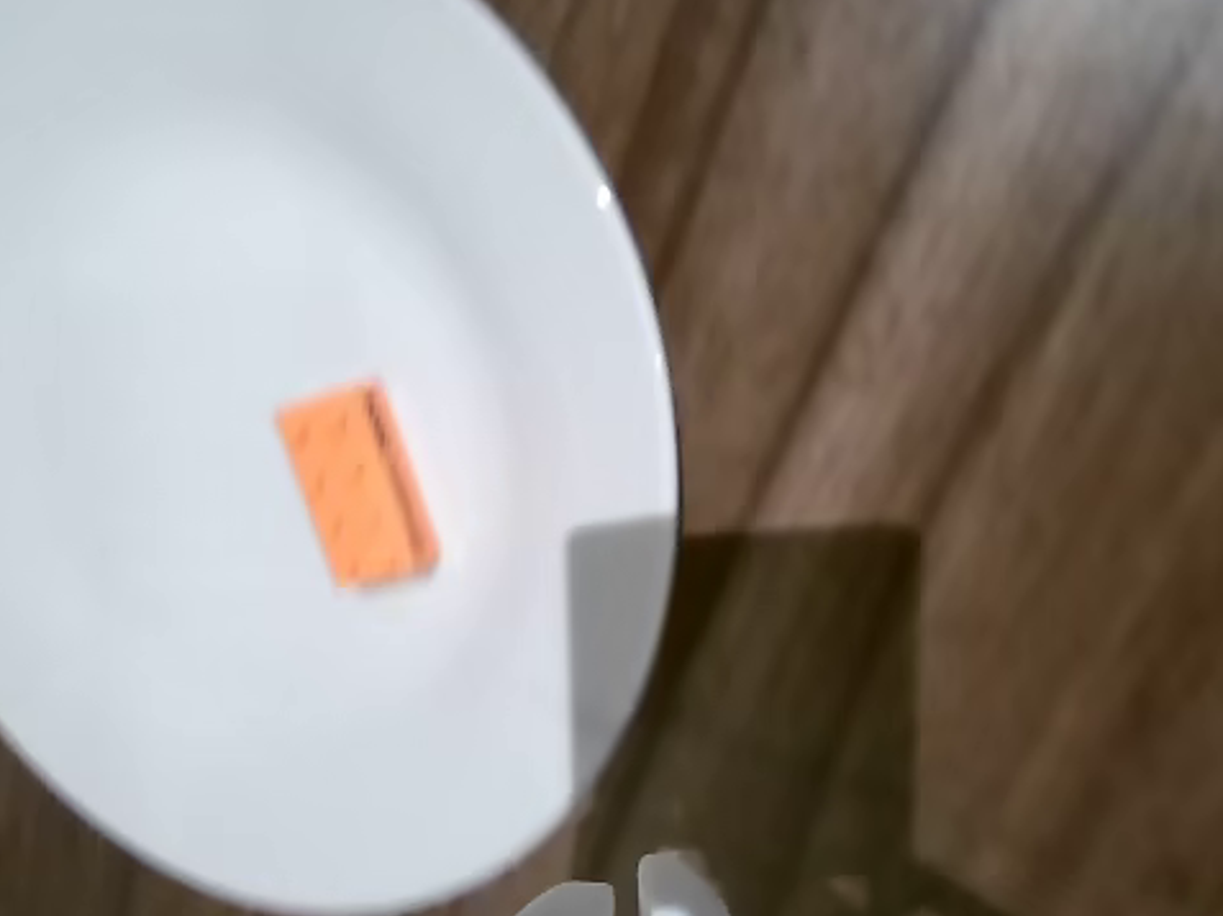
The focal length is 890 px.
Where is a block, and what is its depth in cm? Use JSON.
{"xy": [357, 488], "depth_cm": 15.9}
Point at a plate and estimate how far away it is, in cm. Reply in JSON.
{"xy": [83, 198], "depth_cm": 18.1}
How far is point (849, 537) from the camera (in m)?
0.140
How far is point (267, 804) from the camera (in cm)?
18.2
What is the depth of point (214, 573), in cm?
19.2
